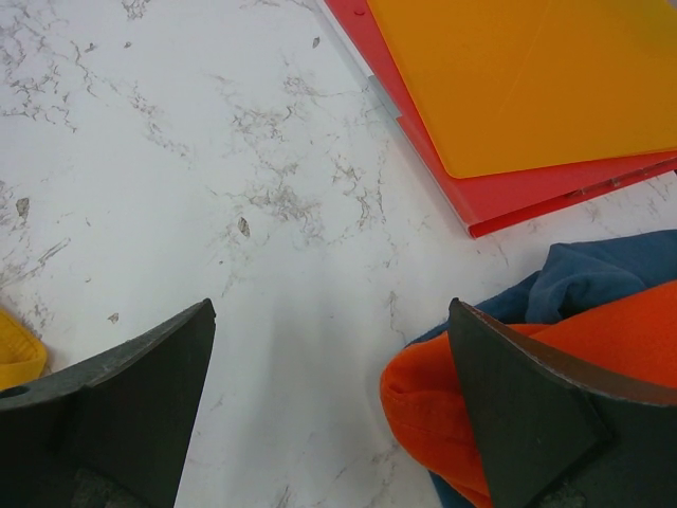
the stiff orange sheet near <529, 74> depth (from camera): 280mm
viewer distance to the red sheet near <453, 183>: 230mm
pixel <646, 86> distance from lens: 278mm
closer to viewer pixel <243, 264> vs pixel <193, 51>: pixel <243, 264>
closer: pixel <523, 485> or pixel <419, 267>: pixel <523, 485>
